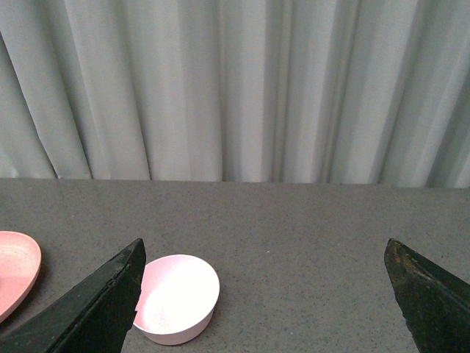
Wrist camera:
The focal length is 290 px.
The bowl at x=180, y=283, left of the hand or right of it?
left
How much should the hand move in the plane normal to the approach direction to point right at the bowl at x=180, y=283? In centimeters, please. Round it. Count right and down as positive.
(-9, 28)
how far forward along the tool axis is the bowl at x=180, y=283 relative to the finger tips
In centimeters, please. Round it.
22
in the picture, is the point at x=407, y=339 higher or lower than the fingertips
lower
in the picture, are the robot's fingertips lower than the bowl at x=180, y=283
no
